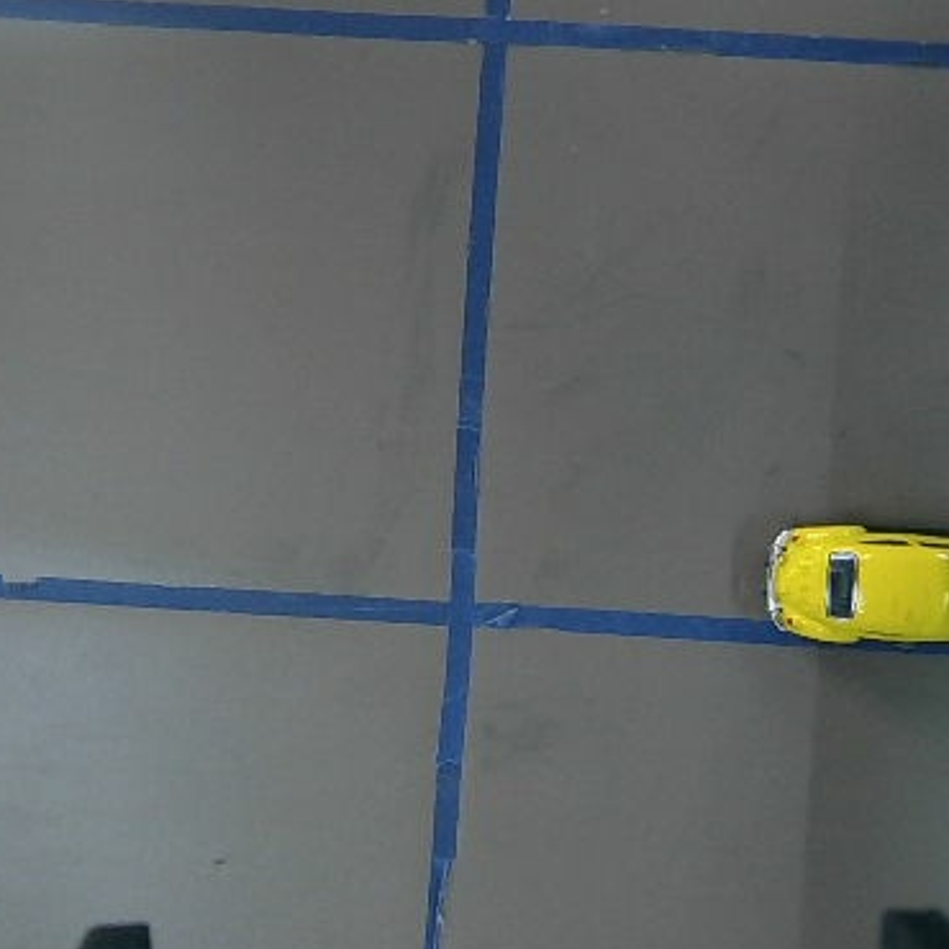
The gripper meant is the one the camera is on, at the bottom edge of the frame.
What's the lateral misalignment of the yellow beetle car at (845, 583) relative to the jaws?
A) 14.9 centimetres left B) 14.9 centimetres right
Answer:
B
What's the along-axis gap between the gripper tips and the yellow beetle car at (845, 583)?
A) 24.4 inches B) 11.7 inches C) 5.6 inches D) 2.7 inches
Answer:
B
